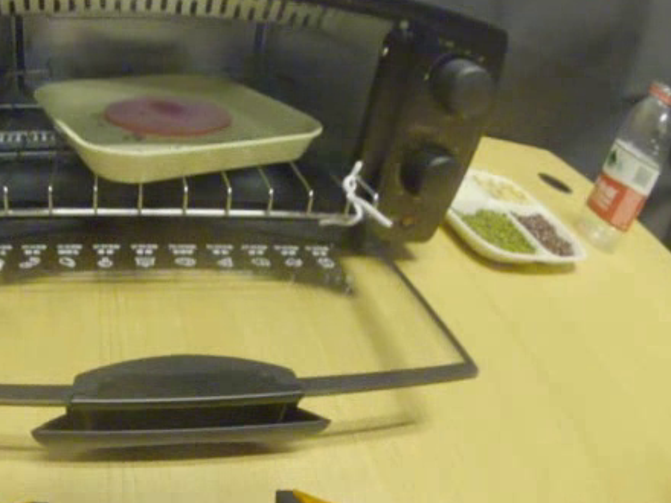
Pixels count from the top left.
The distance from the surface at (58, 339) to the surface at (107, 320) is 1.1 inches.
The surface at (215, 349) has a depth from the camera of 9.1 inches.
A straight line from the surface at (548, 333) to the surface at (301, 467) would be 8.7 inches long.
